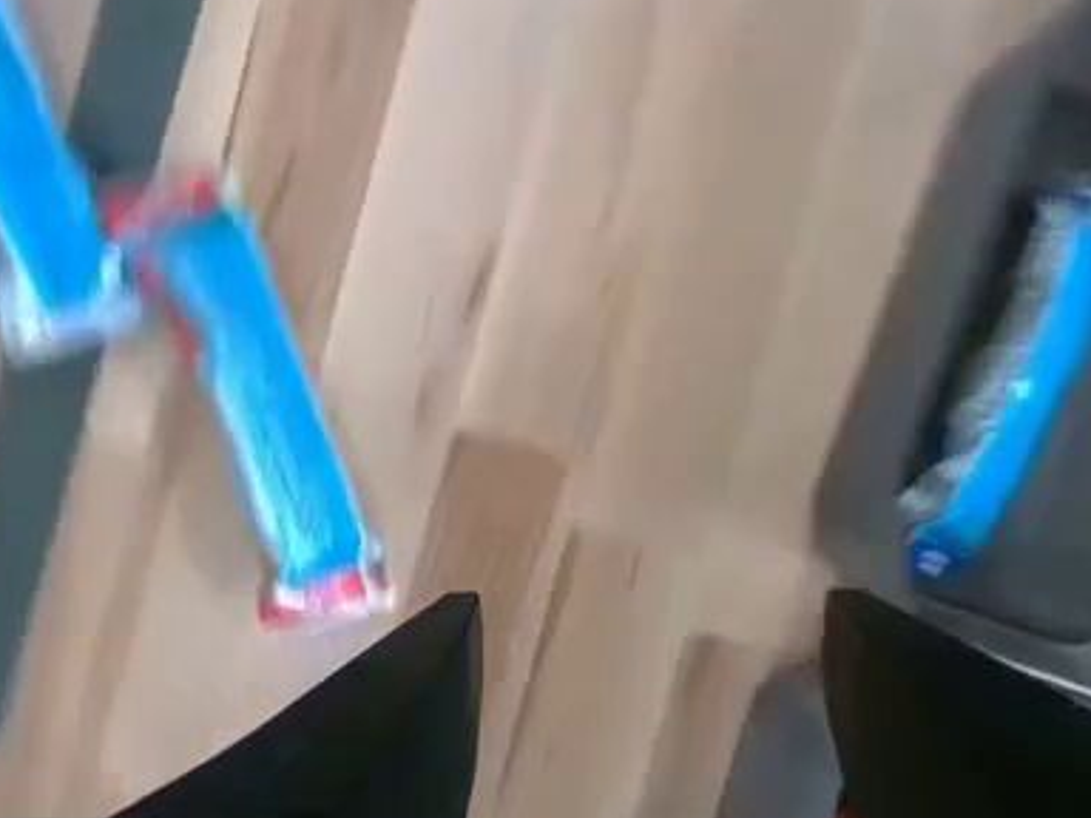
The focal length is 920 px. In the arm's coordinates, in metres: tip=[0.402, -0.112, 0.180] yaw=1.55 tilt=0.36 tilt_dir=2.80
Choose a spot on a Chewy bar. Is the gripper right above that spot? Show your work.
Chewy bar: pixel (200, 257)
Where the gripper would land: (530, 516)
Error right in the picture ≈ -0.096 m
Error up in the picture ≈ 0.075 m
Picture right, in the arm's axes = (cos(yaw), sin(yaw)) = (cos(1.55), sin(1.55)) = (0.021, 1.000)
Picture up, in the arm's axes = (-sin(yaw), cos(yaw)) = (-1.000, 0.021)
Move = error right · picture right + error up · picture up = -0.096 · (0.021, 1.000) + 0.075 · (-1.000, 0.021) = (-0.077, -0.094) m
Goal = tip + move = (0.402, -0.112) + (-0.077, -0.094) = (0.325, -0.206) m
Distance to move = √((-0.077)² + (-0.094)²) = 0.122 m
Lined up (within 0.02 m)? 0.122 ≥ 0.02, so no
